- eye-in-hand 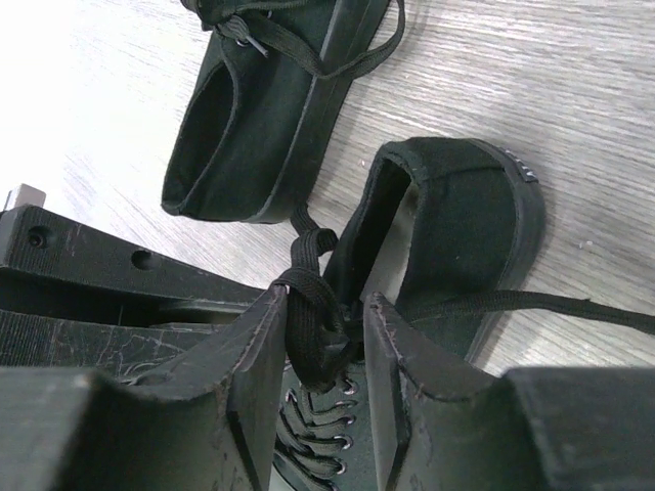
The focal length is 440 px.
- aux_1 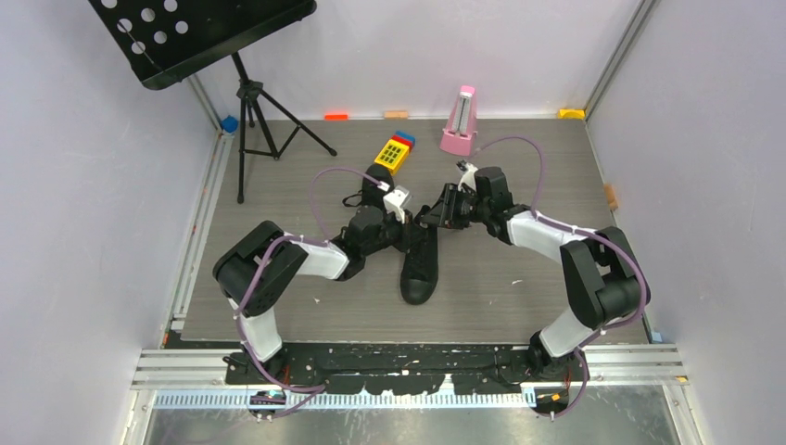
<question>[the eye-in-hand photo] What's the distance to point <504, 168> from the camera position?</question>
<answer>Point <504, 168> sits about 0.161 m away.</answer>
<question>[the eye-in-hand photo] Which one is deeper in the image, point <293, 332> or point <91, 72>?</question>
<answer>It's point <91, 72>.</answer>
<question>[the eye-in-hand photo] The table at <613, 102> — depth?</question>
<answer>I'd estimate 0.158 m.</answer>
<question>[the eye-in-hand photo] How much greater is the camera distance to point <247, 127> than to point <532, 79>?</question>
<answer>Something like 0.059 m.</answer>
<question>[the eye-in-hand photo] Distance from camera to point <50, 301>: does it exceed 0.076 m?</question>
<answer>yes</answer>
